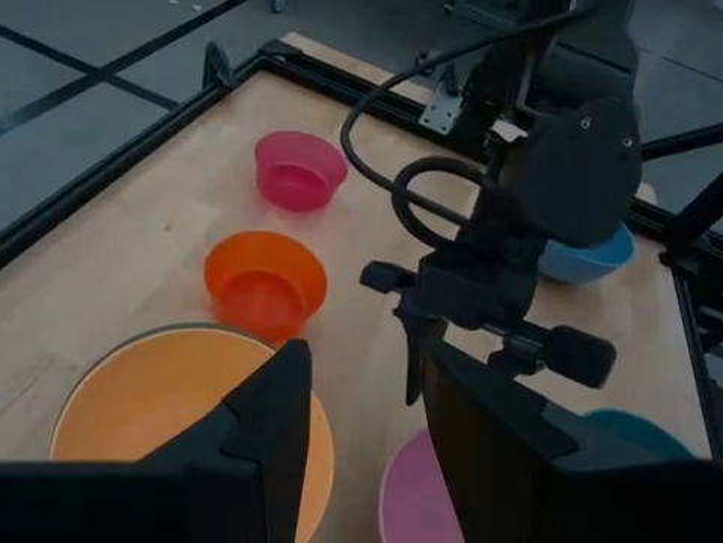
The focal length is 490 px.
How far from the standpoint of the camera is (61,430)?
0.925 feet

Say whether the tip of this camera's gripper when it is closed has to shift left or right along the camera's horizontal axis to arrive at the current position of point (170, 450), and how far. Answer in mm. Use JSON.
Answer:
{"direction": "left", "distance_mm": 26}

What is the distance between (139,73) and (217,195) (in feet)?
5.723

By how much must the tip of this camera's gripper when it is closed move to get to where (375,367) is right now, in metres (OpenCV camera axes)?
(0.011, 0.075, 0.376)

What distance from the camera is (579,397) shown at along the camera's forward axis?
0.544m

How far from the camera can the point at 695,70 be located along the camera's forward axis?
3915mm

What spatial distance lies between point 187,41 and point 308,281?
2.195 meters

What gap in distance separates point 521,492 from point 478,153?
2.587 feet

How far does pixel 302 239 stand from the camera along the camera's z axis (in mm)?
575

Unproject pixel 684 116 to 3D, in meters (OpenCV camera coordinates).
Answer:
(2.095, -1.004, 3.304)

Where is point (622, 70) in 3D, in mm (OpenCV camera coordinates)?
(157, -121, 304)

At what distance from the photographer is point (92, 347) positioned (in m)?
0.406

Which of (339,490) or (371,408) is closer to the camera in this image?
(339,490)

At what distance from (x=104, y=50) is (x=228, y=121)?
1.754 metres

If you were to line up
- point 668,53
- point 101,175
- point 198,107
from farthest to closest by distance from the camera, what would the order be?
point 668,53, point 198,107, point 101,175

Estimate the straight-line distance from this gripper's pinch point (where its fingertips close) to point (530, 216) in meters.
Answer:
0.187

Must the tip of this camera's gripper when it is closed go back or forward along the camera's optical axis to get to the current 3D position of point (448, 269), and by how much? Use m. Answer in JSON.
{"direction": "forward", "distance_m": 0.200}

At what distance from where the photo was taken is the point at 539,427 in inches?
2.67

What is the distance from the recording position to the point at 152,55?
2.092m

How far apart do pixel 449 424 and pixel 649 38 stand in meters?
4.996

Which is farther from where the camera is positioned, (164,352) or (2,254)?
(2,254)

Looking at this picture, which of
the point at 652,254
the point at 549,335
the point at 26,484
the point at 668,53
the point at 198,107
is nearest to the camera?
the point at 26,484

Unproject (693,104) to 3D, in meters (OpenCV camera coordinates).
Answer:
(2.277, -1.144, 3.499)

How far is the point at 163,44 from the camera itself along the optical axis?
2168 mm

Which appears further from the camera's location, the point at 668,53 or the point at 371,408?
the point at 668,53

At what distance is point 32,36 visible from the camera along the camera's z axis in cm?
191.9

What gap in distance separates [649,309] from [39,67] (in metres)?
2.165
